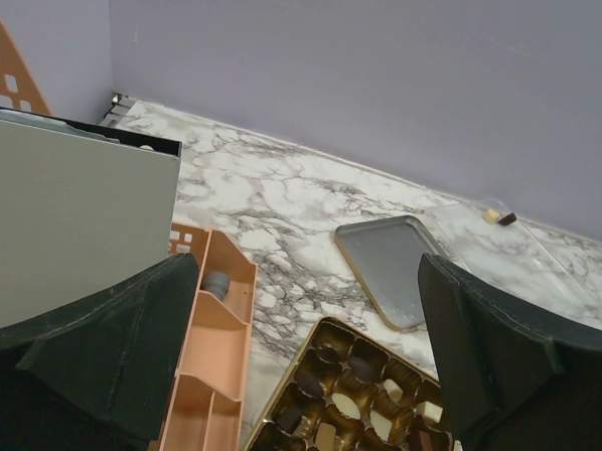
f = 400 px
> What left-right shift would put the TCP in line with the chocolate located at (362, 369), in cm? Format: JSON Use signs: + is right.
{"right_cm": 4.9}
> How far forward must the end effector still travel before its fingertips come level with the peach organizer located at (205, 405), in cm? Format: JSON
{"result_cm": 1.3}
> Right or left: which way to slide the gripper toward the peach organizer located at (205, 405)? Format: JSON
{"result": "left"}
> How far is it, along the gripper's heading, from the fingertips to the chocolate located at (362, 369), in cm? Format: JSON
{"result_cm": 6.4}
